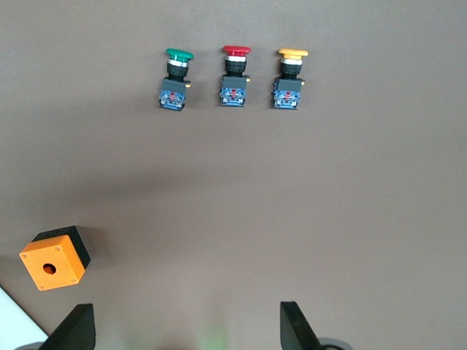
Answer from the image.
Please say if the green button seen at (177, 77) is on the left or right of the tool.
Left.
To center the gripper's aim on the green button seen at (177, 77), which vertical direction in the camera picture?
Up.
find the forward offset of the green button seen at (177, 77) from the fingertips along the gripper's axis
(Unit: cm)
Roughly 28.7 cm.
